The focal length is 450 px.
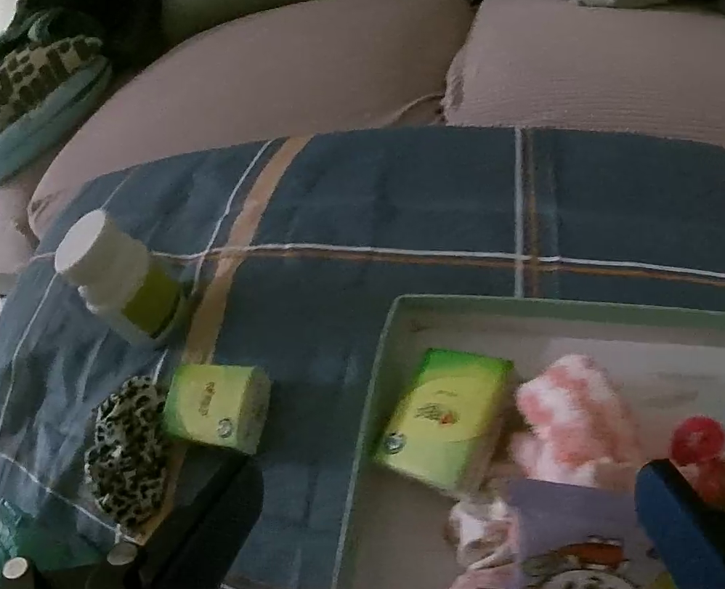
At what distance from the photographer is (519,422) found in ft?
0.588

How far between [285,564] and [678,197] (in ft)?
1.127

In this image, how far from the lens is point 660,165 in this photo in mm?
280

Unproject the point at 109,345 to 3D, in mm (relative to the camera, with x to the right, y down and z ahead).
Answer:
(-204, 35, 313)

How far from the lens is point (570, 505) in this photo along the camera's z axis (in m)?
0.116

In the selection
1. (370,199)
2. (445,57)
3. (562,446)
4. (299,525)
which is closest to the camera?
(562,446)

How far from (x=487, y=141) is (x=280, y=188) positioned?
17.1 cm

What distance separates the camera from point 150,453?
9.22 inches

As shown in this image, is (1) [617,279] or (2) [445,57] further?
(2) [445,57]

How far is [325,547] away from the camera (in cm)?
19.2

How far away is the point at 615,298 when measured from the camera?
0.222 metres

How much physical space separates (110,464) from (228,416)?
3.38 inches

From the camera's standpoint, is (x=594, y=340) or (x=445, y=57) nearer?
(x=594, y=340)

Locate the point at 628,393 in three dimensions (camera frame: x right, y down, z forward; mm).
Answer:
(130, 48, 189)

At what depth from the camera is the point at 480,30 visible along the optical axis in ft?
1.809

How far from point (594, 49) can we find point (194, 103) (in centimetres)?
51.8

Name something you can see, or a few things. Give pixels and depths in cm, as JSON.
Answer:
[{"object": "pale green tray", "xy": [625, 319], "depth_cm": 19.9}, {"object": "scrunchie", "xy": [131, 455], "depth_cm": 22.6}, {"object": "pack", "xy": [216, 407], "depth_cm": 22.8}]

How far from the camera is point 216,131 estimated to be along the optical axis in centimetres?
48.4
